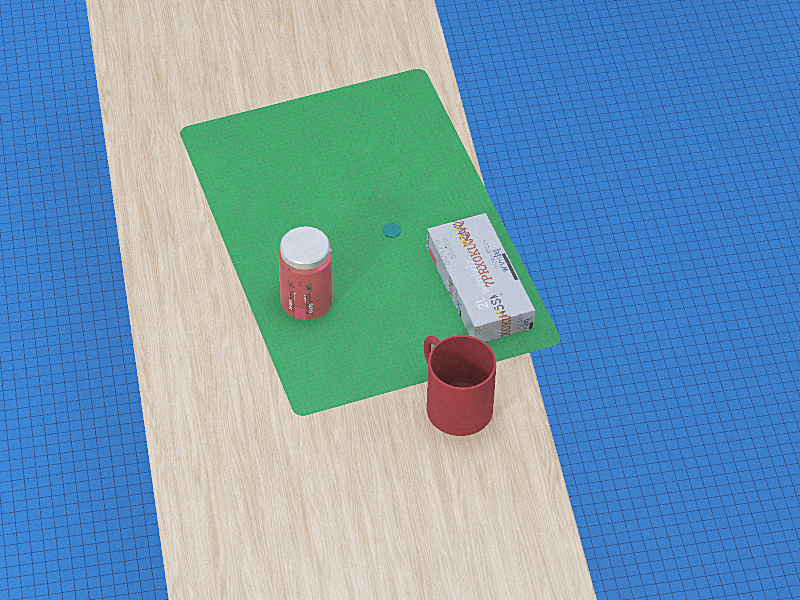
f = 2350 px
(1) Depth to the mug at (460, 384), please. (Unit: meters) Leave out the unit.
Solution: 3.15
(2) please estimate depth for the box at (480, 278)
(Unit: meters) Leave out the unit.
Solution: 3.22
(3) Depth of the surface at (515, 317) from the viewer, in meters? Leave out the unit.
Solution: 3.18
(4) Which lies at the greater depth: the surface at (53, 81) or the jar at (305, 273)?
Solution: surface at (53, 81)
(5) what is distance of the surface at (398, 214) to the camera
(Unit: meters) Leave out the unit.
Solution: 3.34
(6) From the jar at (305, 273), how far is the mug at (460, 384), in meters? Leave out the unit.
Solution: 0.26
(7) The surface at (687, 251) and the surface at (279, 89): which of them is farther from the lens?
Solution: surface at (687, 251)
